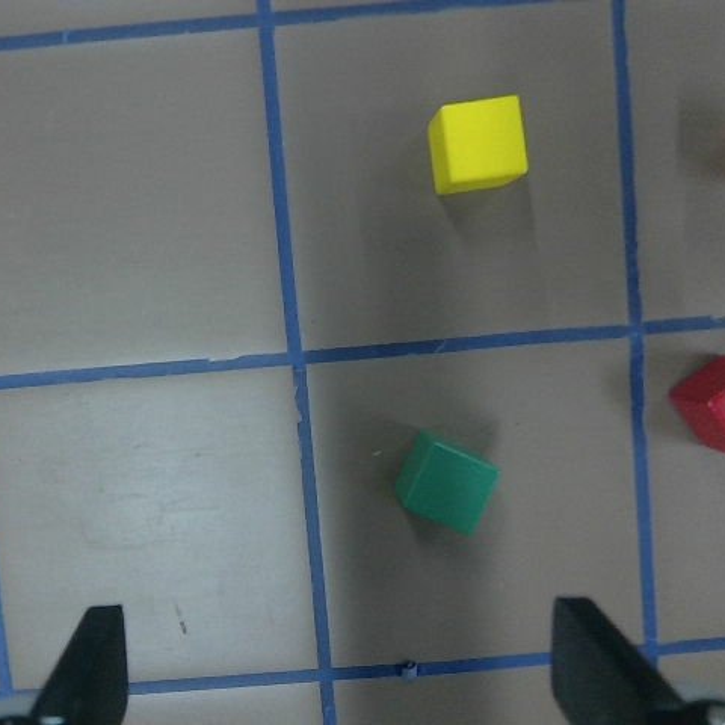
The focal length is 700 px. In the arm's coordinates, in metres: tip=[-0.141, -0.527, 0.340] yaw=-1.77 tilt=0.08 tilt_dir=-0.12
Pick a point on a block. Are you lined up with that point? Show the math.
Block: pixel (478, 144)
Spot straight below the gripper: (303, 427)
Offset right in the image ≈ 0.112 m
Offset up in the image ≈ 0.184 m
Image right, in the arm's axes = (cos(yaw), sin(yaw)) = (cos(-1.77), sin(-1.77)) = (-0.198, -0.980)
Image up, in the arm's axes = (-sin(yaw), cos(yaw)) = (0.980, -0.198)
Move = offset right * image right + offset up * image up = 0.112 * (-0.198, -0.980) + 0.184 * (0.980, -0.198) = (0.158, -0.146) m
Target = tip + move = (-0.141, -0.527) + (0.158, -0.146) = (0.017, -0.673) m
Length of the move = sqrt(0.158^2 + (-0.146)^2) = 0.215 m
Lined up (within 0.02 m)? 0.215 >= 0.02, so no
